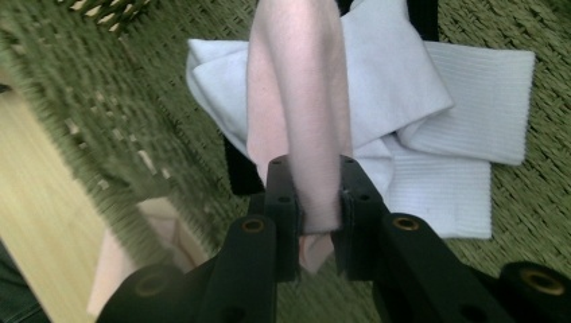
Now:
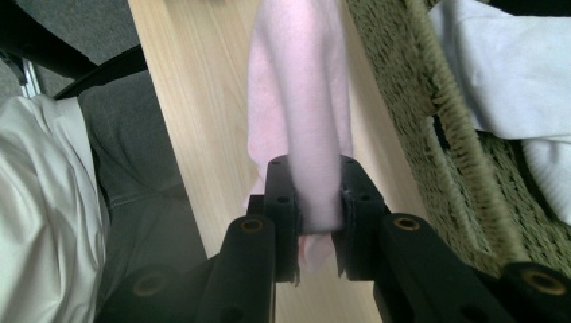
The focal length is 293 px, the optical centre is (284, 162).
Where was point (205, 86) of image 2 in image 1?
[28, 191]
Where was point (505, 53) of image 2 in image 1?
hidden
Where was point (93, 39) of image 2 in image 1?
hidden
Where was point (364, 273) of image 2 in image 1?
on the gripper
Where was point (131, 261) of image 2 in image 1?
out of view
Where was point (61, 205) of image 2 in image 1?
out of view
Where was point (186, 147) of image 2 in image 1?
[29, 259]
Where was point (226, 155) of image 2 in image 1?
[69, 255]
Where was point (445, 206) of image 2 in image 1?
hidden
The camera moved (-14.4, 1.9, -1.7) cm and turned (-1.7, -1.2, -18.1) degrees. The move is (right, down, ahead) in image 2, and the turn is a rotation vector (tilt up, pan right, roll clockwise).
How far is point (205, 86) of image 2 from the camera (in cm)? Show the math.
In image 1: (28, 191)
Lens distortion: small
With the camera's turn undone = (28, 191) rotated by (1.7, 1.2, 18.1) degrees = (43, 103)
Disparity in x = 43 - 205 = -162 px
Pixels from centre = 43 - 284 = -241 px
Depth = (focal length * move right - pixels from centre * move ahead) / disparity = (293 * (-14.4) - (-241) * (-1.7)) / (-162) = (-4219.2 - 409.7) / (-162) = -4628.9 / (-162) = 28.6 cm
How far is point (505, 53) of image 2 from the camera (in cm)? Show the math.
In image 1: hidden, so can't triangulate
Depth by eye: about 19.8 cm
